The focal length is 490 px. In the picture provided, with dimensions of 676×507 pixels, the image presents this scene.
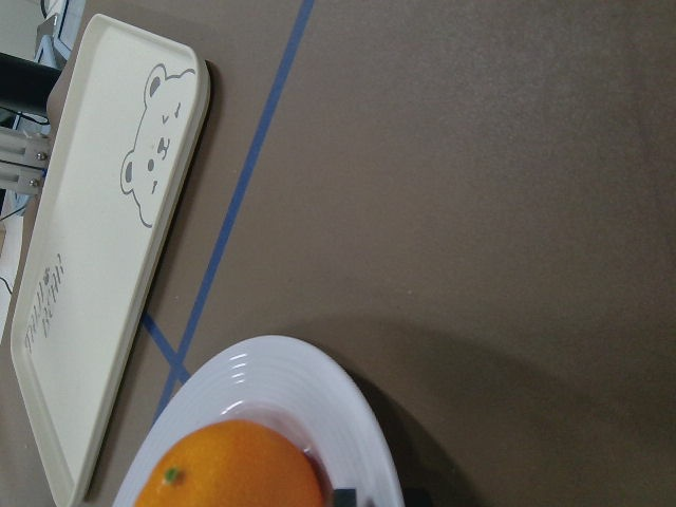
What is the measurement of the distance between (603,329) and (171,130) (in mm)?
322

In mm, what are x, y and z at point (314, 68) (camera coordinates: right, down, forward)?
(-13, -102, 271)

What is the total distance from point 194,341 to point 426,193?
205 mm

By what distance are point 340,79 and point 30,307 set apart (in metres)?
0.52

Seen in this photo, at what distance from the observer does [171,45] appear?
1.222 feet

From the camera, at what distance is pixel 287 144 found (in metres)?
0.28

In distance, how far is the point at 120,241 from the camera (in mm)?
410

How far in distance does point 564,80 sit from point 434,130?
0.06 m

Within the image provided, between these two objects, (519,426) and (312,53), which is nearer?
(519,426)

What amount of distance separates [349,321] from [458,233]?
0.233 ft

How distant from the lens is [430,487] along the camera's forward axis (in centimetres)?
18.6

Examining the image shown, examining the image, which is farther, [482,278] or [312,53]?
[312,53]

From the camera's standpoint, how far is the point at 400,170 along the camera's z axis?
21.9 centimetres

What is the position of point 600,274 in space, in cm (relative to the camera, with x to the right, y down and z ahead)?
(8.0, 0.7, 14.9)

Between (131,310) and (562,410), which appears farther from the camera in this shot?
(131,310)

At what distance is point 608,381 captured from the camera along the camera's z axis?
0.14 m

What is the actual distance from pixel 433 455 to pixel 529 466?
0.130 ft

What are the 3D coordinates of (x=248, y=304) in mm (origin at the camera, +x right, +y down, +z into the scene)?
(-54, 32, 295)

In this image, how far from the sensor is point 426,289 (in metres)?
0.20

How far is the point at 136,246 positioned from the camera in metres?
0.39

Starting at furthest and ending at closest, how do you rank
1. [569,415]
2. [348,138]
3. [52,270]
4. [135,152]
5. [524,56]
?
[52,270] → [135,152] → [348,138] → [524,56] → [569,415]

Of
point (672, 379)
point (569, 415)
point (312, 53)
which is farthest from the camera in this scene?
point (312, 53)

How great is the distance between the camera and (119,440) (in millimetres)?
394
